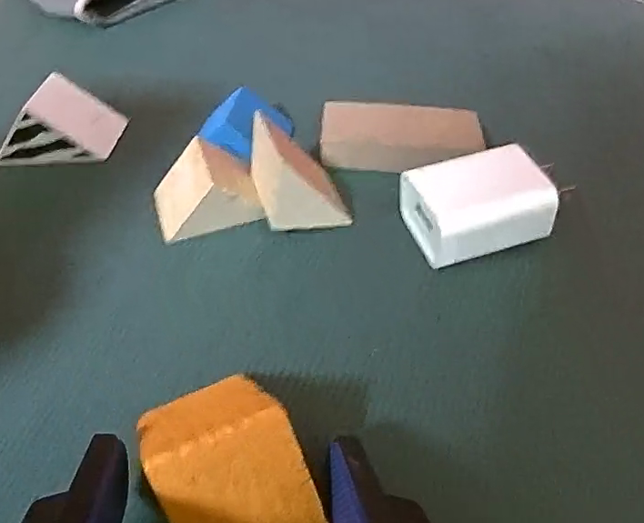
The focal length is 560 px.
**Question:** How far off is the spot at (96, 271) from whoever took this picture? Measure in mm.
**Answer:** Looks like 173mm.

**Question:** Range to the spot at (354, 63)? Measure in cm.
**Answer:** Somewhere near 27.0cm.

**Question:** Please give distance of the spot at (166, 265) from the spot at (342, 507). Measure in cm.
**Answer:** 10.2cm

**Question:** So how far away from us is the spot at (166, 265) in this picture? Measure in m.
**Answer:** Estimated at 0.175m.

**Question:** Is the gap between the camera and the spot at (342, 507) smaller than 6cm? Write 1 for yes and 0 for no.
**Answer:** 0

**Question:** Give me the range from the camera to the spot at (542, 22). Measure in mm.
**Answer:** It's roughly 317mm from the lens.

